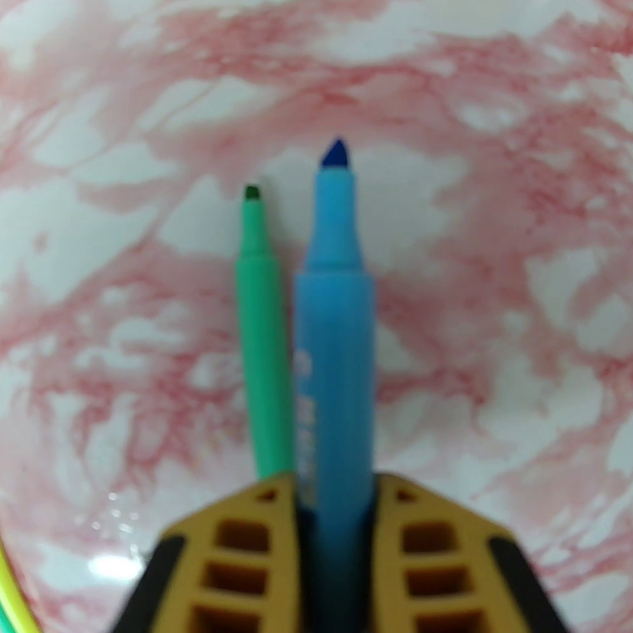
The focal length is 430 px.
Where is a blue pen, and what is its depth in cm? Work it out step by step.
Location: (333, 310)
Edge pixels: (296, 386), (374, 386)
Size in pixels = 374 - 296 = 78 px
Actual size ≈ 1.5 cm
Depth = focal length * actual size / size in pixels = 430 * 1.5 / 78 = 8.3 cm
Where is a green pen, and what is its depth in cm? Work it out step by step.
Location: (263, 324)
Edge pixels: (239, 333), (286, 329)
Size in pixels = sqrt((286 - 239)^2 + (333 - 329)^2) = 47 px
Actual size ≈ 1.5 cm
Depth = focal length * actual size / size in pixels = 430 * 1.5 / 47 = 13.7 cm
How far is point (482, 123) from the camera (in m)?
0.15
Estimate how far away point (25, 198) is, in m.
0.14
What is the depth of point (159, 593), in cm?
4.5
